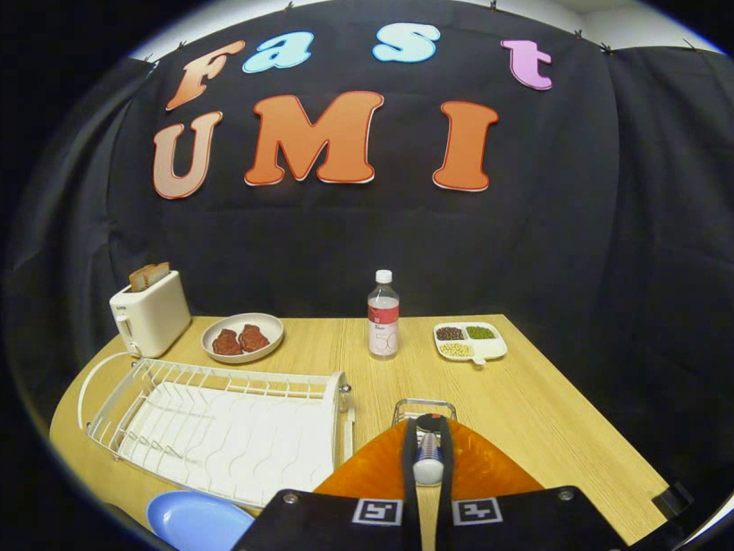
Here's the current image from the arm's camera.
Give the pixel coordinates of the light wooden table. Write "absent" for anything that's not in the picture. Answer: (542, 415)
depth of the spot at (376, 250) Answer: The spot at (376, 250) sits about 30.0 inches away.
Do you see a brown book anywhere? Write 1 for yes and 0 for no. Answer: 0
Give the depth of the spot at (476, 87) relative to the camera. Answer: I'd say 23.7 inches.
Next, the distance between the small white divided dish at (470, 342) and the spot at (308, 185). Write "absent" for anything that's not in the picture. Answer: Approximately 22.9 inches.
